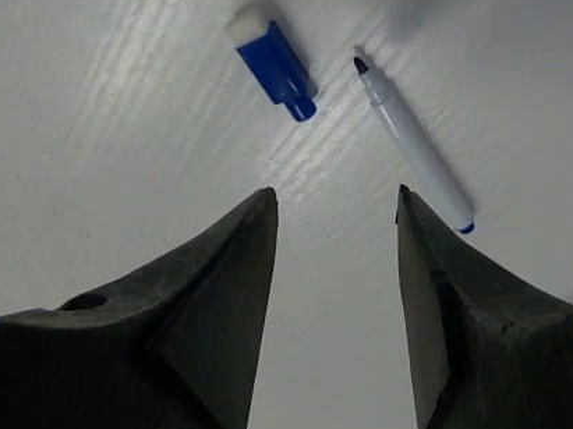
the thin white pen axial distance ahead of gripper: 52 mm
the thin white pen side-to-side offset from the fingertips: right by 20 mm
